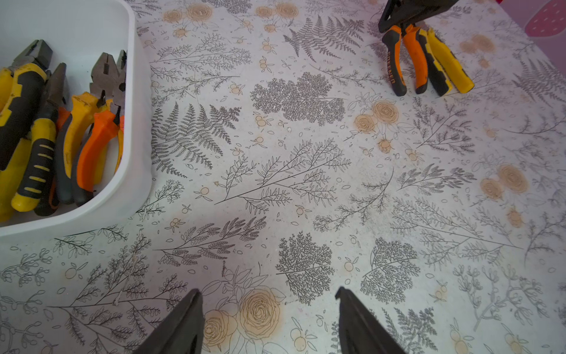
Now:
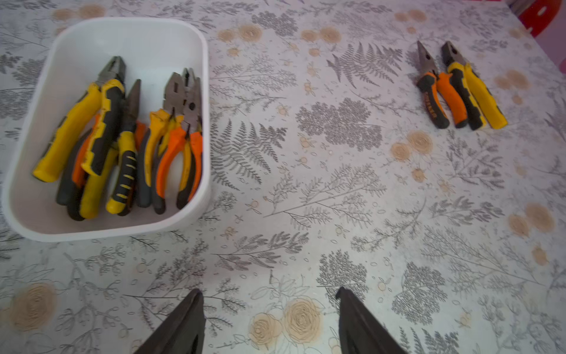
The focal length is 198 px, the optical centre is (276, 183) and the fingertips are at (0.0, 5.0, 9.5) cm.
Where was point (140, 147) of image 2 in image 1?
[60, 134]
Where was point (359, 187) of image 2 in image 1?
[321, 163]
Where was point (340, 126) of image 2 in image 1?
[299, 101]
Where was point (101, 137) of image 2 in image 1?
[4, 125]
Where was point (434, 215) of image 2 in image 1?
[403, 186]
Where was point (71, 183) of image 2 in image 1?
out of view
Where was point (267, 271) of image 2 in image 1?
[220, 263]
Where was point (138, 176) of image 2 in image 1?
[56, 168]
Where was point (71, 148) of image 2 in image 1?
out of view
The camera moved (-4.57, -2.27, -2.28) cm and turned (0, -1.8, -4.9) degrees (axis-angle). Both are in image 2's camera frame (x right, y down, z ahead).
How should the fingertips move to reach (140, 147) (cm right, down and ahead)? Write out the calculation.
Match in image 1: (60, 134)
Lens distortion: small
Without the rotation = (60, 134) rotated by (0, 1.8, 4.9) degrees = (78, 118)
Disparity in x = 78 − 140 = -62 px
Pixels from centre = 78 − 276 = -198 px
Depth = (focal length × move right − pixels from centre × move ahead) / disparity = (198 × (-4.57) − (-198) × (-2.28)) / (-62) = (-904.86 − 451.44) / (-62) = -1356.3 / (-62) = 21.9 cm
Right of the camera ≈ -15.0 cm
Down from the camera ≈ -3.8 cm
Offset = (right, down, depth) − fingertips = (-15.0, -3.8, 21.9) − (0.0, 5.0, 9.5) = (-15.0, -8.8, 12.4) cm
Would the fingertips close on that exact spot? no
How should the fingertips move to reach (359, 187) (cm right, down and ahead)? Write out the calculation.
Match in image 1: (321, 163)
Lens distortion: small
Without the rotation = (321, 163) rotated by (0, 1.8, 4.9) degrees = (329, 167)
Disparity in x = 329 − 359 = -30 px
Pixels from centre = 329 − 276 = 53 px
Depth = (focal length × move right − pixels from centre × move ahead) / disparity = (198 × (-4.57) − 53 × (-2.28)) / (-30) = (-904.86 − (-120.84)) / (-30) = -784.02 / (-30) = 26.1 cm
Right of the camera = (x − centre x) × depth / focal length = (359 − 276) × 26.1 / 198 = 10.9 cm
Down from the camera = (y − centre y) × depth / focal length = (187 − 183) × 26.1 / 198 = 0.5 cm
Offset = (right, down, depth) − fingertips = (10.9, 0.5, 26.1) − (0.0, 5.0, 9.5) = (10.9, -4.5, 16.6) cm
Would the fingertips close on that exact spot? no
